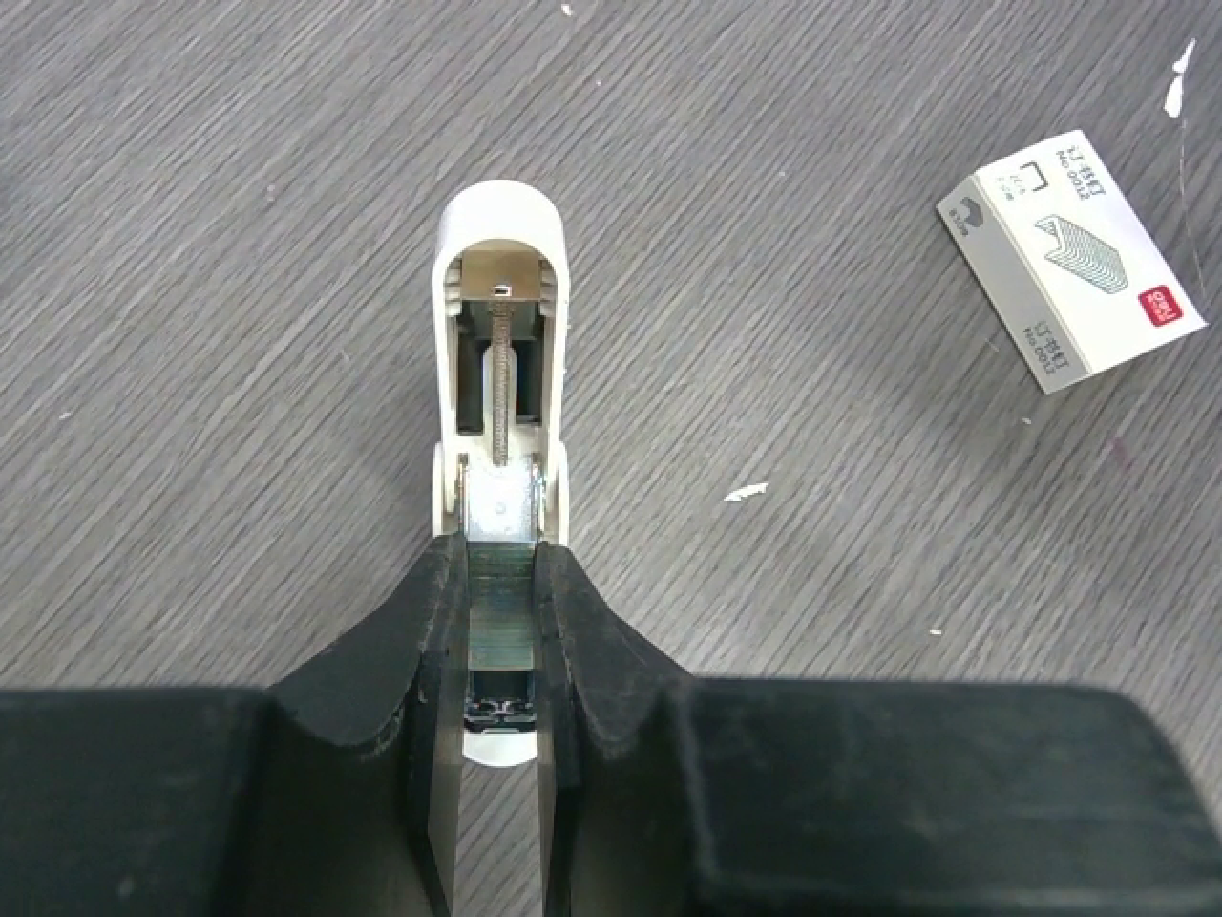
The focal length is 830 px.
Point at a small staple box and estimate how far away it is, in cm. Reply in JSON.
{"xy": [1070, 268], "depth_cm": 18.5}
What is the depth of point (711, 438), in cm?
19.1
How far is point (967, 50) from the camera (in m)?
0.22
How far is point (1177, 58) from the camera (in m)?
0.22
